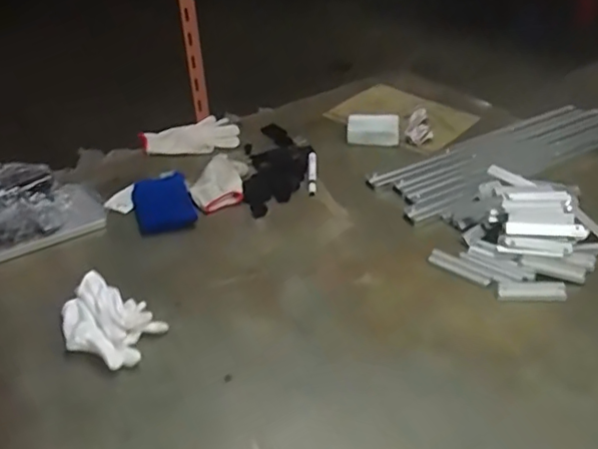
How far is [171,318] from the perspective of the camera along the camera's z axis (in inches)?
33.38

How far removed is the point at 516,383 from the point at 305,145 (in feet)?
2.200

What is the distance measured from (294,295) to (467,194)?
1.325 ft

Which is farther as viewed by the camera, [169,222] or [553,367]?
[169,222]

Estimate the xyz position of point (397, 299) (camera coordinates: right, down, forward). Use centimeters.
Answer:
(14.8, 11.3, 86.7)

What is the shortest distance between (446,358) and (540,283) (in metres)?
0.210

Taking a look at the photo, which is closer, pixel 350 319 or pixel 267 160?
pixel 350 319

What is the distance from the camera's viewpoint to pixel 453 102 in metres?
1.401

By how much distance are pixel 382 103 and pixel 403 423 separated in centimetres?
92.3

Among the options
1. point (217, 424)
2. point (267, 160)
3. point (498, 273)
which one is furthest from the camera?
point (267, 160)

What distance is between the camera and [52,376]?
74.8 cm

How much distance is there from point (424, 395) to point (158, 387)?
338mm

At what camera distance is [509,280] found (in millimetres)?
875

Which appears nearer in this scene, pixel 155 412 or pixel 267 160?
pixel 155 412

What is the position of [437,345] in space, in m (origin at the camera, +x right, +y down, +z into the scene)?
(0.192, 0.167, 0.797)

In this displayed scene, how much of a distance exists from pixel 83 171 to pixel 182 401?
0.630 meters

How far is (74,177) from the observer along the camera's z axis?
1159 mm

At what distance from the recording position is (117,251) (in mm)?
1004

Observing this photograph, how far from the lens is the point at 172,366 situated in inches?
29.85

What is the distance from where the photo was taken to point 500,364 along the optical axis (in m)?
0.759

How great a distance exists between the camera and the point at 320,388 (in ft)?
2.417

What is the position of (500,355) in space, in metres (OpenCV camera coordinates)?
(0.270, 0.175, 0.772)

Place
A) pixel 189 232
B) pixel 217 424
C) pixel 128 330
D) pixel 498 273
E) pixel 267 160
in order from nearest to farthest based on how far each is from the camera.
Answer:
1. pixel 217 424
2. pixel 128 330
3. pixel 498 273
4. pixel 189 232
5. pixel 267 160
